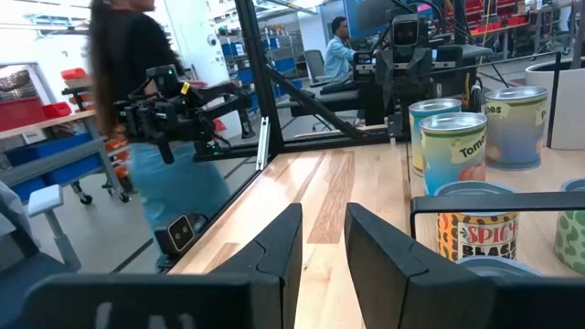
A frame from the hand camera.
Give the up/down error between the gripper's forward axis and the silver lid seen at <518, 92>, measured in the wrist camera view. The vertical component of the silver lid seen at <518, 92>'s offset from the gripper axis, in the wrist image, is 0.010 meters up.
What's the distance from my viewpoint to the pale-blue-topped can seen at <430, 108>? The pale-blue-topped can seen at <430, 108> sits 0.418 meters from the camera.
Could you estimate how far the silver lid seen at <518, 92> is from the camera? The silver lid seen at <518, 92> sits 0.387 meters from the camera.
left or right for the silver lid seen at <518, 92> The side of the gripper that the silver lid seen at <518, 92> is on is the right.
how far left or right do the fingers have to go to be in line with the pale-blue-topped can seen at <430, 108> The arm's lateral step to align the jaws with the pale-blue-topped can seen at <430, 108> is 0.178 meters to the right.
